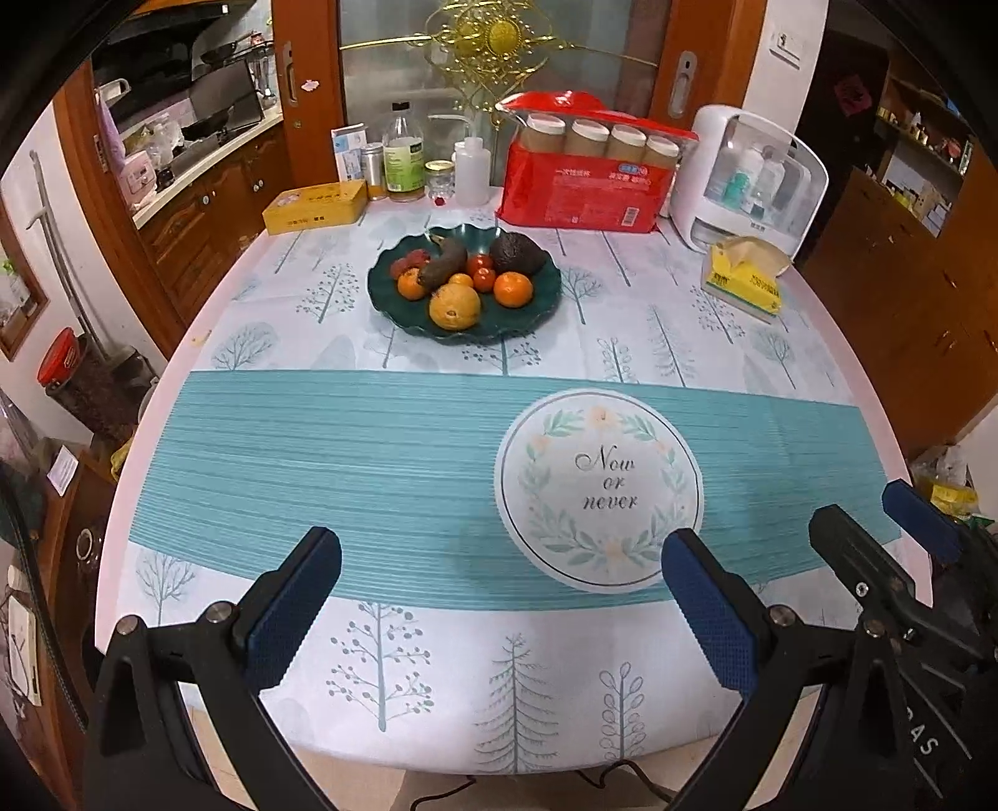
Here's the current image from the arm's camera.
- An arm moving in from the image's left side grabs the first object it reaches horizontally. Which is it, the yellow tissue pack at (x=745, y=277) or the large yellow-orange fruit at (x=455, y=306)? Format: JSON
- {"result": "the large yellow-orange fruit"}
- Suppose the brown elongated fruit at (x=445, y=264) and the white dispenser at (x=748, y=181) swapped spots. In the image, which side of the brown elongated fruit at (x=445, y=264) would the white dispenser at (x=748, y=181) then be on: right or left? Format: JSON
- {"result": "left"}
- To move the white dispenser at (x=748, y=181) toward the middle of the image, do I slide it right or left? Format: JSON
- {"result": "left"}
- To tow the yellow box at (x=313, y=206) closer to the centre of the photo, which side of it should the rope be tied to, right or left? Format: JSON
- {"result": "right"}
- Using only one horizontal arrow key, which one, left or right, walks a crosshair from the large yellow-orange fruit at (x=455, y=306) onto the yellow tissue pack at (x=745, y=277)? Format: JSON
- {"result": "right"}
